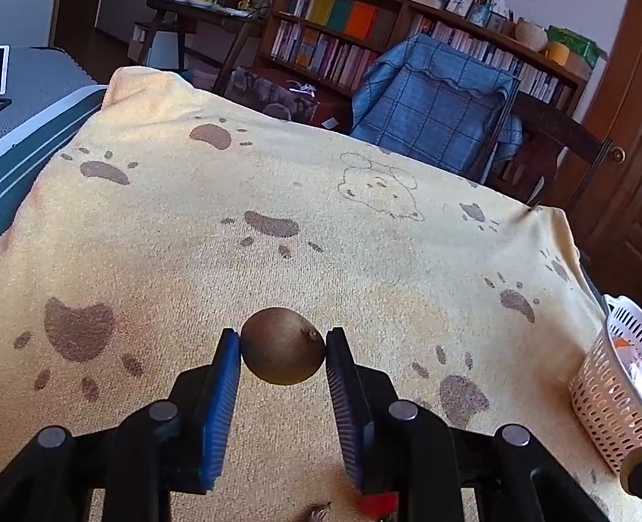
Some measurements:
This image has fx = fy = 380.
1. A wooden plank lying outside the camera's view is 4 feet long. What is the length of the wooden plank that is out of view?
4 feet
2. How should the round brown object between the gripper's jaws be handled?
Grip it gently but securely.
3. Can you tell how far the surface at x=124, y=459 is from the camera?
2.3 in
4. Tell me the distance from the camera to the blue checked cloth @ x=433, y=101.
48.9 in
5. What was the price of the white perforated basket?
The photo cannot show what the basket cost.
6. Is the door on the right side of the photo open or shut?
The door appears to be shut.
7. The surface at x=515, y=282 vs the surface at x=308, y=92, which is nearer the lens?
The surface at x=515, y=282
